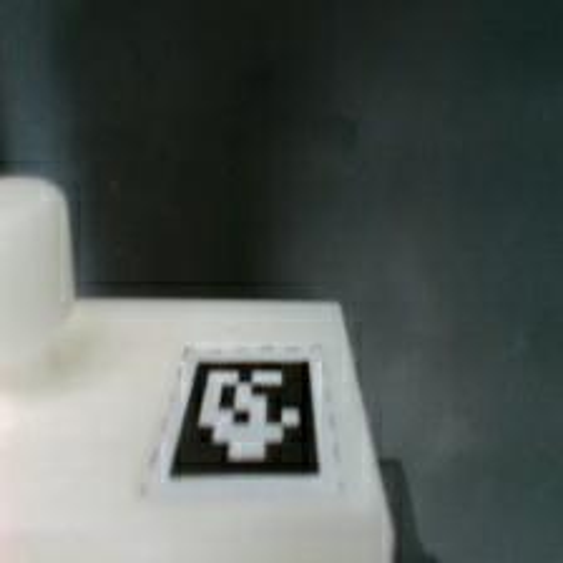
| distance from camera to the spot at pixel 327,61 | 124 millimetres |
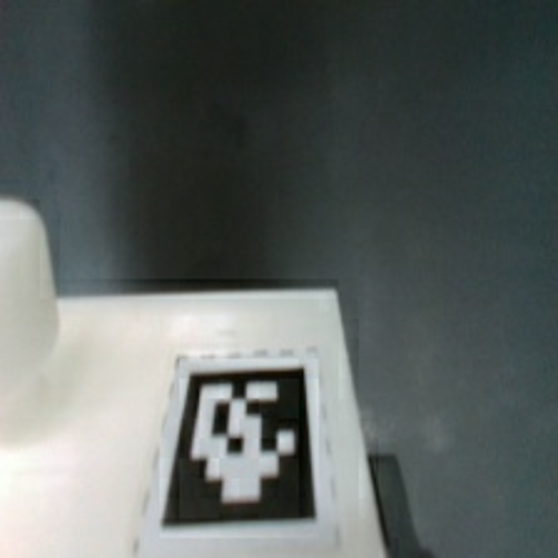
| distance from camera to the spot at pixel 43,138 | 138 millimetres |
